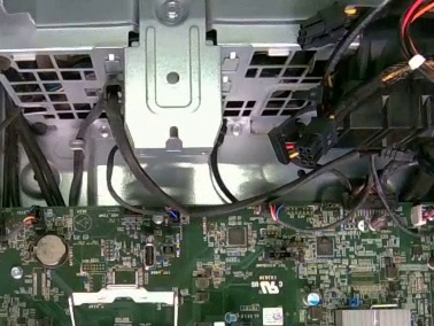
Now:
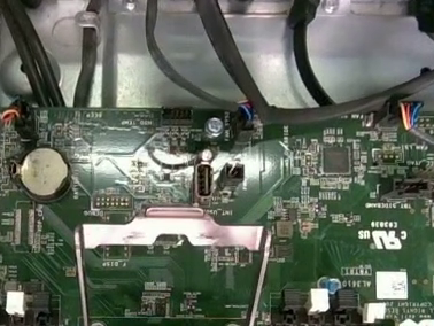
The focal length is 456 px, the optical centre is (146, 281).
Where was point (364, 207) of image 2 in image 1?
[255, 266]
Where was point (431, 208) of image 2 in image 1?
[298, 266]
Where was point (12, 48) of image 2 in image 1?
[28, 162]
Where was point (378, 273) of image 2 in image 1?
[264, 309]
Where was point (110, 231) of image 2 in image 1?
[88, 296]
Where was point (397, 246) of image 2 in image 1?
[276, 291]
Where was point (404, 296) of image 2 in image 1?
[281, 323]
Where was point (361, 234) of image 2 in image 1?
[252, 284]
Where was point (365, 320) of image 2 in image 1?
out of view
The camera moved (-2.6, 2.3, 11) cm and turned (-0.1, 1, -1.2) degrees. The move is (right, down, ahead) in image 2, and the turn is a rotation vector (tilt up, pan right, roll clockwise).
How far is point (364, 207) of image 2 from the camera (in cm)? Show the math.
Same point in image 1: (255, 266)
Lens distortion: small
Corrected for the turn = (255, 266) rotated by (0.1, -1, 1.2) degrees = (247, 267)
Parallax in x = 247 - 364 = -117 px
Pixels from centre = 247 - 146 = 101 px
Depth = (focal length * move right - pixels from centre * move ahead) / parallax = (456 * (-2.6) - 101 * 11) / (-117) = (-1185.6 - 1111) / (-117) = -2296.6 / (-117) = 19.6 cm
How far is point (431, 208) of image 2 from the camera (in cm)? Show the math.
Same point in image 1: (298, 266)
Lens distortion: small
Corrected for the turn = (298, 266) rotated by (0.1, -1, 1.2) degrees = (290, 268)
Parallax in x = 290 - 431 = -141 px
Pixels from centre = 290 - 146 = 144 px
Depth = (focal length * move right - pixels from centre * move ahead) / parallax = (456 * (-2.6) - 144 * 11) / (-141) = (-1185.6 - 1584) / (-141) = -2769.6 / (-141) = 19.6 cm
